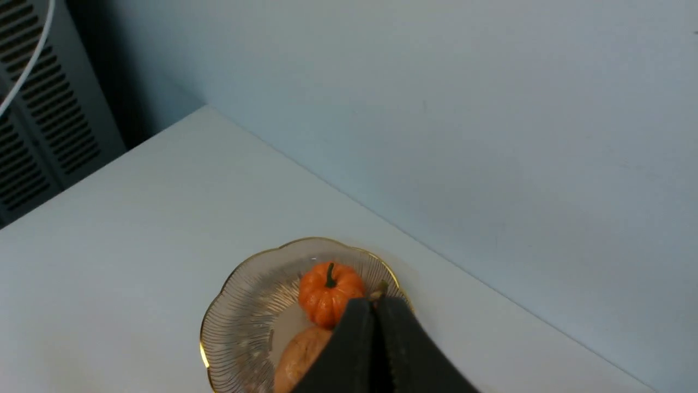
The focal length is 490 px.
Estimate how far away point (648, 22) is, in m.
0.351
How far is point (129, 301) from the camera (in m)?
0.672
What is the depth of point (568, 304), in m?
0.577
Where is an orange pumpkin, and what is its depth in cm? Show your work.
Pixel: (330, 284)
Edge pixels: (306, 314), (351, 267)
Size in the image = sqrt((351 - 306)**2 + (314 - 267)**2) = 65 px
Real size ~ 7.9 cm
Distance = focal length * real size / size in the image = 490 * 7.9 / 65 = 59.6 cm
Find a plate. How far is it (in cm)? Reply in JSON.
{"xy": [255, 318], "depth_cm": 62.8}
